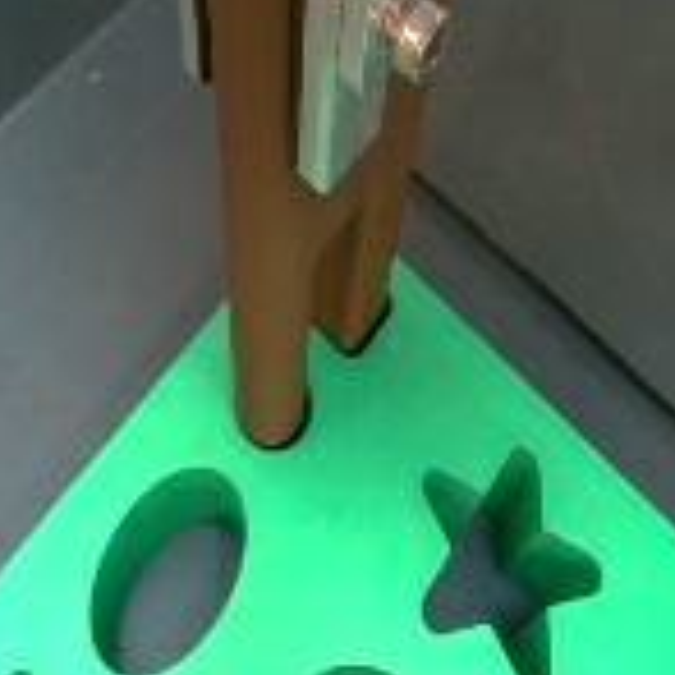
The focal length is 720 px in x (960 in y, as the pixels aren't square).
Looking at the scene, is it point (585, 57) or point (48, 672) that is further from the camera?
point (585, 57)

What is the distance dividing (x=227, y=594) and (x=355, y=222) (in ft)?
0.416

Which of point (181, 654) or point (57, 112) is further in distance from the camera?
point (57, 112)

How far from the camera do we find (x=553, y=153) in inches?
12.25

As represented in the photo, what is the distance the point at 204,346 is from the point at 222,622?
0.230ft

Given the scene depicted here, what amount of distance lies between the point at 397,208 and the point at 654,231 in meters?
0.142

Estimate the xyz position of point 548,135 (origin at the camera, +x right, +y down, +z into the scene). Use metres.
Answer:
(0.088, -0.064, 0.311)

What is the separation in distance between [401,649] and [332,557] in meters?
0.028

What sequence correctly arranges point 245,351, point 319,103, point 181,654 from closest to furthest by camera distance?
point 319,103
point 245,351
point 181,654

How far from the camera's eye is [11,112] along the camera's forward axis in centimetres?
33.9

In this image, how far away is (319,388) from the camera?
0.251 metres

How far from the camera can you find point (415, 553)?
0.235 meters

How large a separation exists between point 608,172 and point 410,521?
14.3cm

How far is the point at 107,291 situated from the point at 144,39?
0.117m

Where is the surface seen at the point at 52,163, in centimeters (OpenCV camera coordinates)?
(-13.9, -6.4, 33.2)

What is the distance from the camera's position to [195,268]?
320mm

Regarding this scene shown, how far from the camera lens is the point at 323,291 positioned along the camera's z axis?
0.768 ft

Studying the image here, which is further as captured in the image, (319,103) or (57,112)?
(57,112)

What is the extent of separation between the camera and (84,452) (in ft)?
0.936

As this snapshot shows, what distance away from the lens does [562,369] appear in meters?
0.320

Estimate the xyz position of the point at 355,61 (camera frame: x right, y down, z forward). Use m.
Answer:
(0.003, -0.033, 0.114)

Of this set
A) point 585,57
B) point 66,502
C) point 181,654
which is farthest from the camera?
point 585,57

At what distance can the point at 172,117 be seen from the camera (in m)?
0.348
